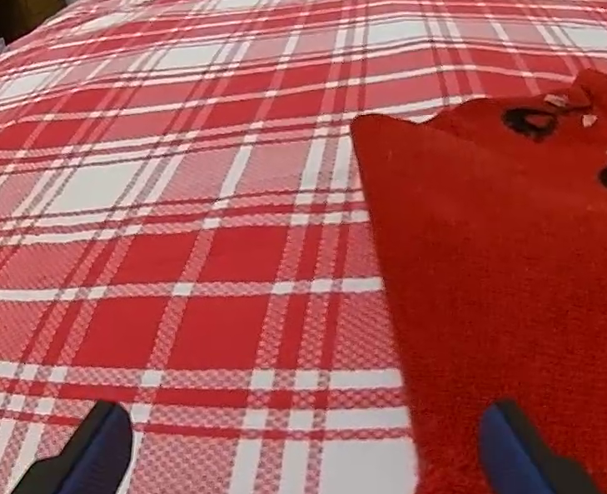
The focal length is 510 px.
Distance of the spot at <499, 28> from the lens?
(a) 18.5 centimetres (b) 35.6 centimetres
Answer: b
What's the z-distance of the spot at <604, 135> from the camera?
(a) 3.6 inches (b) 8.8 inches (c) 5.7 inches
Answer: b
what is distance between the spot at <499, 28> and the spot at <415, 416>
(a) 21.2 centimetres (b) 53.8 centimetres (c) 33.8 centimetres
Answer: c
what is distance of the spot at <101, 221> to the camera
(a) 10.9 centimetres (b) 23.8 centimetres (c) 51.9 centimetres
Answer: b
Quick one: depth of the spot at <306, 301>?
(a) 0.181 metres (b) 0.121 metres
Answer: a
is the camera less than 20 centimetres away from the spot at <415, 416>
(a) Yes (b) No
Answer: a
